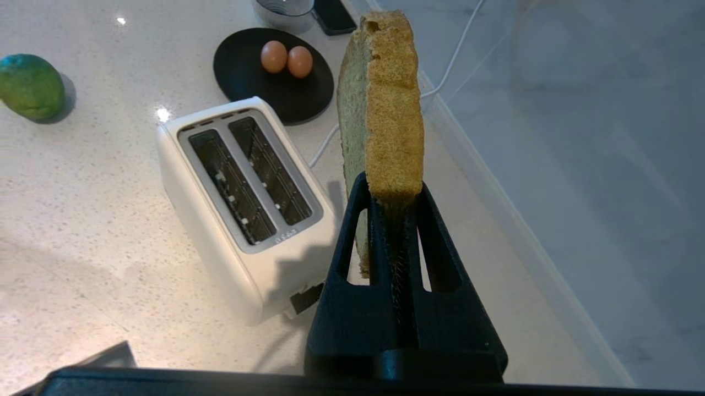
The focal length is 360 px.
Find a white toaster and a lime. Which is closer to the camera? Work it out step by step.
White toaster: pixel (250, 201), depth ~ 35.4 cm
Lime: pixel (30, 78), depth ~ 41.9 cm
Compare the depths: 35.4 < 41.9
Answer: white toaster
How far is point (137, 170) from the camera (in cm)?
47.7
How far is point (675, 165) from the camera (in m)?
0.434
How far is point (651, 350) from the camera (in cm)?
53.3
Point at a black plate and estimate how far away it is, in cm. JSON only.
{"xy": [297, 97], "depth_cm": 61.1}
